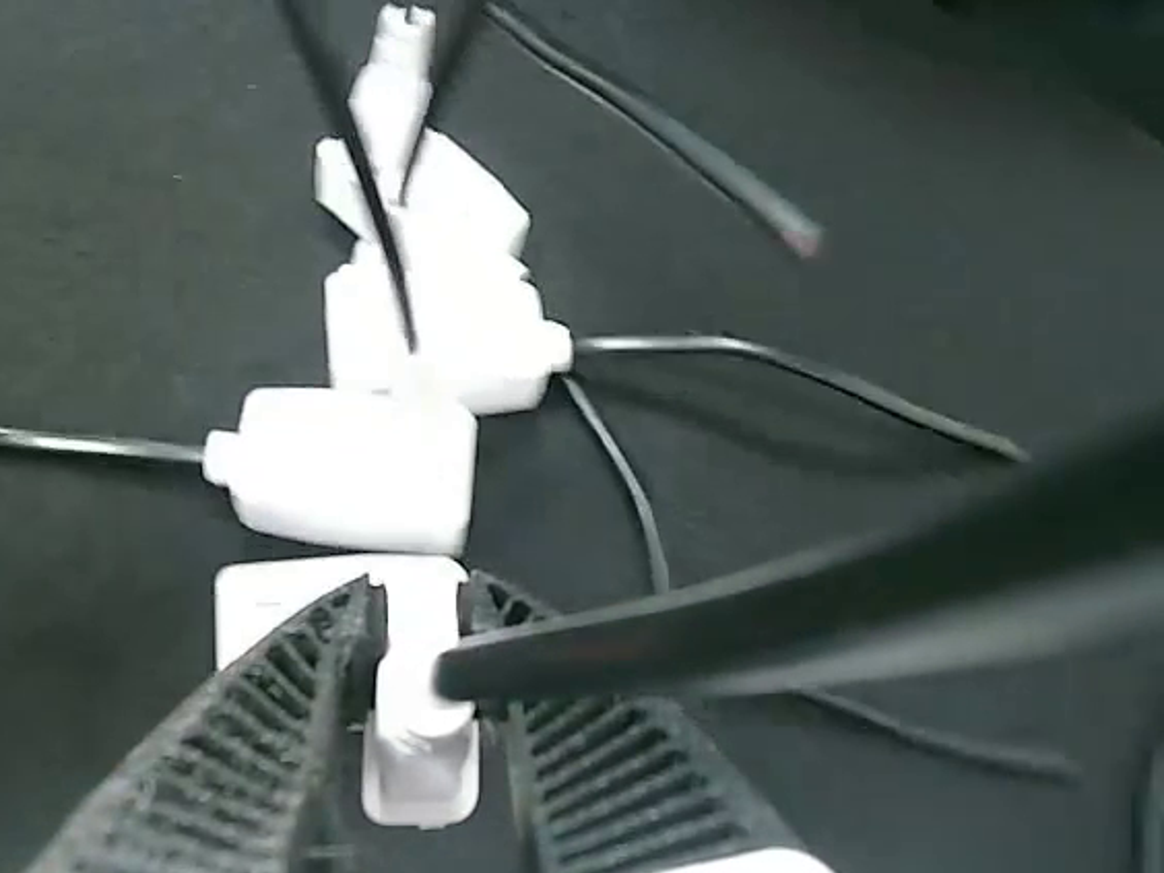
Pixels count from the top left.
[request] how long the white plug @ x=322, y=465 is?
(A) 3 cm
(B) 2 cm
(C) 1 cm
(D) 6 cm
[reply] (D) 6 cm
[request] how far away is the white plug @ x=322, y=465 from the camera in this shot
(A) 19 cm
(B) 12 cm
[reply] (A) 19 cm
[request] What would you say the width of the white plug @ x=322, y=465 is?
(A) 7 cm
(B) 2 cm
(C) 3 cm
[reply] (C) 3 cm
